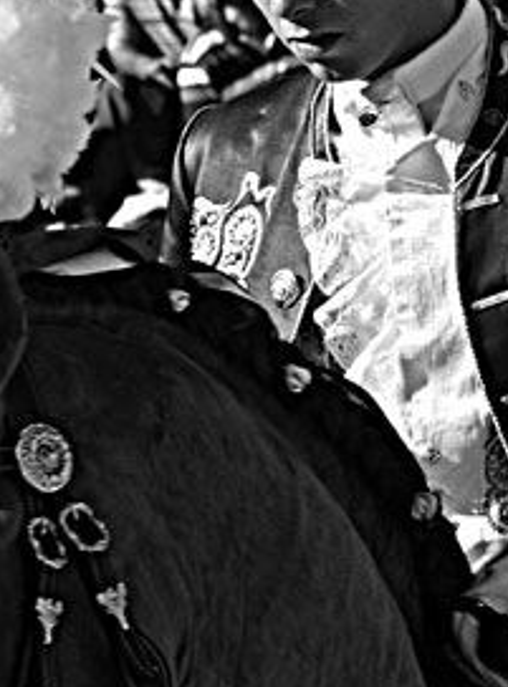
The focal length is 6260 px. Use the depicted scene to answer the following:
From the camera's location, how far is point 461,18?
5.48 meters

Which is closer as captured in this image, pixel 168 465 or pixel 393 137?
pixel 168 465

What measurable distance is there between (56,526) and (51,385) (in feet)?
0.58

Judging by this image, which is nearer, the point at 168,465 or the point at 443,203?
the point at 168,465

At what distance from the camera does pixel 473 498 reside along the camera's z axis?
5465mm

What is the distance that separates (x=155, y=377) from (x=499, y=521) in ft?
3.75

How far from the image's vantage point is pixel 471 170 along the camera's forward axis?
552cm

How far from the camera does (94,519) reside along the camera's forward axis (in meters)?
4.06

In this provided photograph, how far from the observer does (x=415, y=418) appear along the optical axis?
5.49 m

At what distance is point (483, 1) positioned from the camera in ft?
18.4

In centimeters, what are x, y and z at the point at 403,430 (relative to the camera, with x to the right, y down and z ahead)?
(13, 8, 554)

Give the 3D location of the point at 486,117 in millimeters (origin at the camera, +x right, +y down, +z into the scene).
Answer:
(206, -200, 5543)

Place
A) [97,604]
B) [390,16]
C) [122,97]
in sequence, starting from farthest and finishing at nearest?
[122,97] > [390,16] > [97,604]

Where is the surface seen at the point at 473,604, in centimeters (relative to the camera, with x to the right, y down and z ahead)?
(17, 20, 470)

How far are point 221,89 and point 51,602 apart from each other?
14003 millimetres

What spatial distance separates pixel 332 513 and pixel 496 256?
954mm

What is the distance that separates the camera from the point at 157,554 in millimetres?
4162

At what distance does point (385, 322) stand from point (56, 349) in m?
1.30

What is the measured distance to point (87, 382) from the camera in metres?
4.22

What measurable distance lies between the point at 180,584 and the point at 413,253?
4.38ft

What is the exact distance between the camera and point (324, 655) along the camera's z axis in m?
4.44

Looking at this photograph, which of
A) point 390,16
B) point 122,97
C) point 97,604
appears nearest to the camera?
point 97,604

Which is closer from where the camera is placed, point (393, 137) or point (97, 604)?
point (97, 604)
